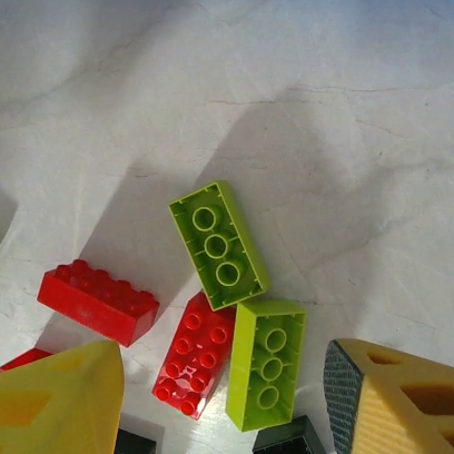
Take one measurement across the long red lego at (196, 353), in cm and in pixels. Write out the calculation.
Actual span ≈ 3.1 cm
Opposite edges: (172, 344), (223, 365)
Span in pixels = √((223 − 172)² + (365 − 344)²) = 55 px
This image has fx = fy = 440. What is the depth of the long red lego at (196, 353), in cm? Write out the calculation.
Distance from the camera = focal length × actual span ÷ span in pixels = 440 × 3.1 ÷ 55 = 24.8 cm
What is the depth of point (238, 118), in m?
0.248
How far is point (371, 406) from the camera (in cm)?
6.8
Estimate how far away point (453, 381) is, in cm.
7.1
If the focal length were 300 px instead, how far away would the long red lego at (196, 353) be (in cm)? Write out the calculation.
Distance from the camera = focal length × actual span ÷ span in pixels = 300 × 3.1 ÷ 55 = 16.9 cm
